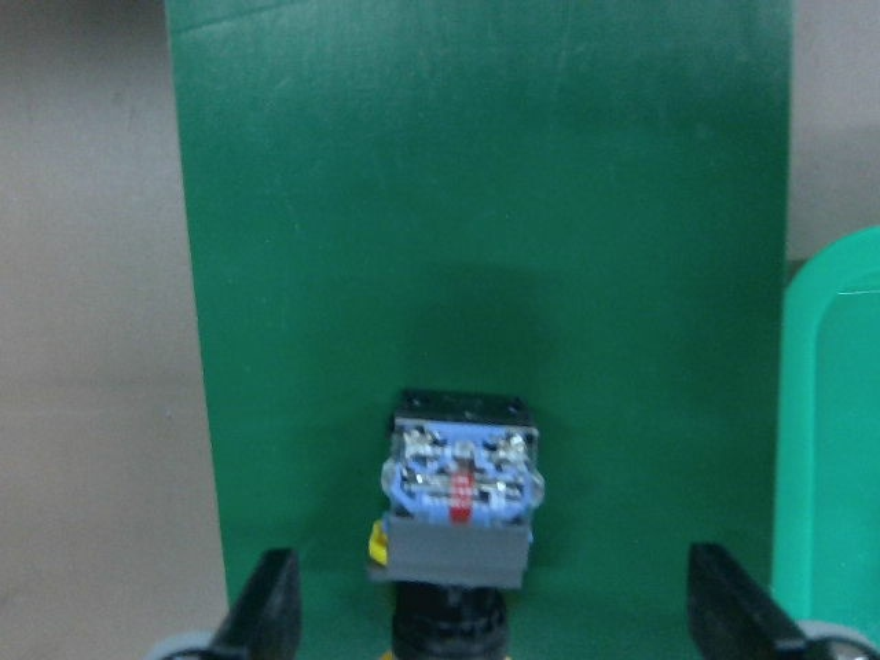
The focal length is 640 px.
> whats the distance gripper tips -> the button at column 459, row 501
~27 mm
